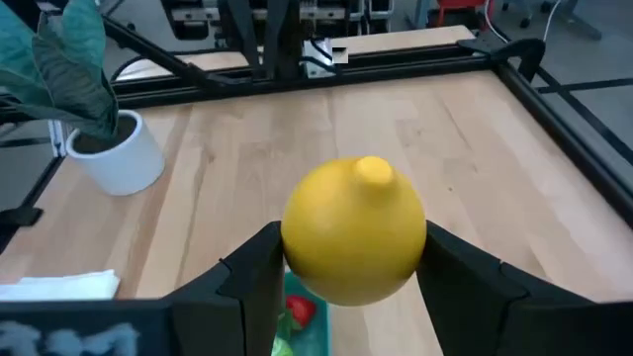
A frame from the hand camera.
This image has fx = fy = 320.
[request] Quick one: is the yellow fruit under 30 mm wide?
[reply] No.
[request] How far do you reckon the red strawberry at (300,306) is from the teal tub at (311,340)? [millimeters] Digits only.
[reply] 34
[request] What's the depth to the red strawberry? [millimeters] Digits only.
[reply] 283
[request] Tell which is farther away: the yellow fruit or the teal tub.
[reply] teal tub
